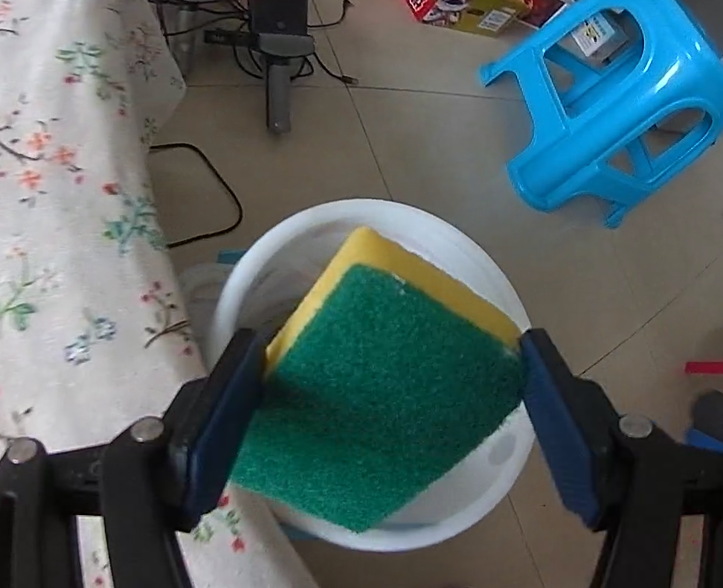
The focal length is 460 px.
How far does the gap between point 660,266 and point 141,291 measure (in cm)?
123.6

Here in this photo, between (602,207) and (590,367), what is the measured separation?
43.0 cm

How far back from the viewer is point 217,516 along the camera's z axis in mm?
155

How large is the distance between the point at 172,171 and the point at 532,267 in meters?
0.61

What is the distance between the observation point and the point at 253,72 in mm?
627

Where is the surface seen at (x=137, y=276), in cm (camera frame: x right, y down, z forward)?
(-9.1, -0.4, 17.2)

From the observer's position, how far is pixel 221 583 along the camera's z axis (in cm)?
14.4

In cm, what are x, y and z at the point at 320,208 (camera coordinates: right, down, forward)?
(-2.2, -4.4, 23.6)

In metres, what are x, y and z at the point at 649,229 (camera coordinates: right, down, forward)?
(0.790, -0.152, 1.069)

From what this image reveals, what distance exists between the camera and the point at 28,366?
0.453 ft

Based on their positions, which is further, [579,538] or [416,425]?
[579,538]

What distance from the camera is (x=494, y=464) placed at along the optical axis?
0.24 meters

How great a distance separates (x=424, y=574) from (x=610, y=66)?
3.743 ft

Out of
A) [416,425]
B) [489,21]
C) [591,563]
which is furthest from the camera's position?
[489,21]

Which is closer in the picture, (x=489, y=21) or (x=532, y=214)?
(x=532, y=214)

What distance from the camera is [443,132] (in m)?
0.78

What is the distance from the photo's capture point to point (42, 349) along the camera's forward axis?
5.63 inches

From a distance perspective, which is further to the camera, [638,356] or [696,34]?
[638,356]

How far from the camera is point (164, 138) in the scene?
1.734 ft

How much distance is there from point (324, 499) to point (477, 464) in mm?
157

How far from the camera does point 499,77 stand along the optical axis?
0.94 metres

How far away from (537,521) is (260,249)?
0.62 metres

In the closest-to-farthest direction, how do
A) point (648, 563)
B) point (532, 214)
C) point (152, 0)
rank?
1. point (648, 563)
2. point (152, 0)
3. point (532, 214)
